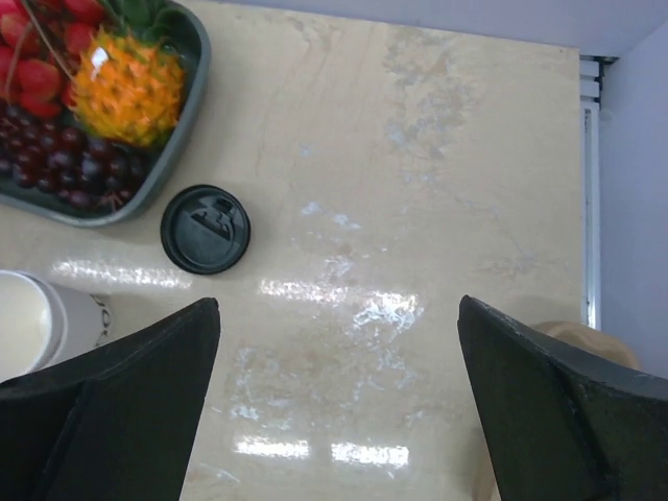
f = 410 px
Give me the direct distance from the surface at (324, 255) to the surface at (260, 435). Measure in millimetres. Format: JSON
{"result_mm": 203}

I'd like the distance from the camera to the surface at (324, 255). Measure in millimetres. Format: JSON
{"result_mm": 461}

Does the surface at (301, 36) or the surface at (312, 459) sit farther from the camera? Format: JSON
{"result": "surface at (301, 36)"}

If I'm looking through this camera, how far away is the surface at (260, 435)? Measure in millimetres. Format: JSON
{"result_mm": 429}

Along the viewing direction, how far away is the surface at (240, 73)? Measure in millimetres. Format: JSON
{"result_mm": 485}

